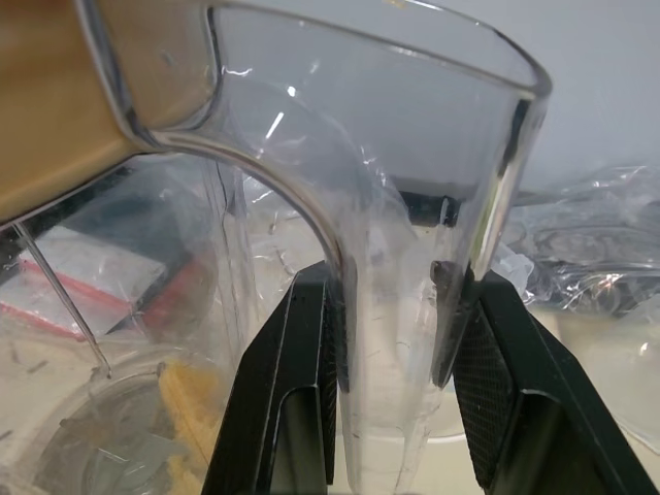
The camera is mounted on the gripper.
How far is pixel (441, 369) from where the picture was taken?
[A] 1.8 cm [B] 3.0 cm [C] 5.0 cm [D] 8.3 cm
D
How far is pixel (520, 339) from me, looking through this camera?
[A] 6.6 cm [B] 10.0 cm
A
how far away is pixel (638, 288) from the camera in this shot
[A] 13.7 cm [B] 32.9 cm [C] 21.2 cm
B
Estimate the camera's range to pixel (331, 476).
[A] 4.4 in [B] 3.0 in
B
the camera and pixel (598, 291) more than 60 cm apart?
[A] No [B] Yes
A
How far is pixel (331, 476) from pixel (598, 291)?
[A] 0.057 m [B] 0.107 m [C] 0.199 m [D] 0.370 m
D
